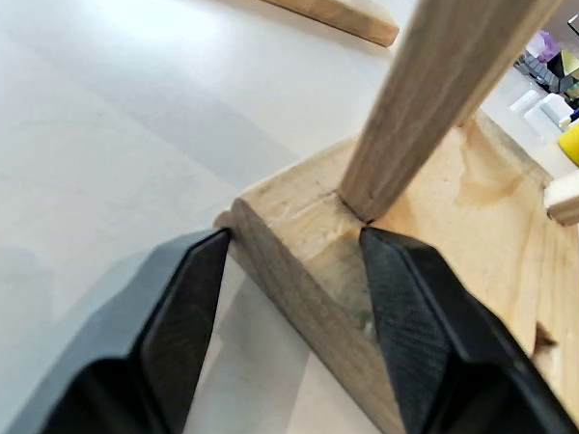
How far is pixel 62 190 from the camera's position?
0.297 ft

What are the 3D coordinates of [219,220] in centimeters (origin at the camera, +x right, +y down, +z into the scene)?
(-2.6, 0.1, 10.7)

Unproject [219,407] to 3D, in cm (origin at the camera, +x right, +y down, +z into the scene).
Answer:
(-2.0, 5.4, 8.2)

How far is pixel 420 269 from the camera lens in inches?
2.57

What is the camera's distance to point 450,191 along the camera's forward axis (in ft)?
0.478

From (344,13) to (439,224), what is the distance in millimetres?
212

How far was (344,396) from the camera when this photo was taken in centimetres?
10.0

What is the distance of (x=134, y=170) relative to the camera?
104 mm

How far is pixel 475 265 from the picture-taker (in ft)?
0.398

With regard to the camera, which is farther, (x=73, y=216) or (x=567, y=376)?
(x=567, y=376)

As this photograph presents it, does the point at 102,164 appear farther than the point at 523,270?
No

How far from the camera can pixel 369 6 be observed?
0.271 m

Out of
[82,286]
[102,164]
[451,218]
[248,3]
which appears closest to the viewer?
[82,286]

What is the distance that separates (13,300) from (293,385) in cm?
8.2

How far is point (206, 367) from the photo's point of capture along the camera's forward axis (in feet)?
0.282

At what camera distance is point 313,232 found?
10.0 cm

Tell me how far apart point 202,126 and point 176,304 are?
90 millimetres

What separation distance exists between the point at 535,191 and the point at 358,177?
0.544ft

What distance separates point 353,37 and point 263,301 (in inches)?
10.56

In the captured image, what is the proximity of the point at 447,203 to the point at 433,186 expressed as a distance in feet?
0.034

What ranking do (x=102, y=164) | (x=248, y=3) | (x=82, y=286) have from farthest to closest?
(x=248, y=3), (x=102, y=164), (x=82, y=286)

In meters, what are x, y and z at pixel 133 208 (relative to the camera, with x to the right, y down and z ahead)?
(-0.052, -0.003, 0.097)

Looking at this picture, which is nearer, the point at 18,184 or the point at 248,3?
the point at 18,184
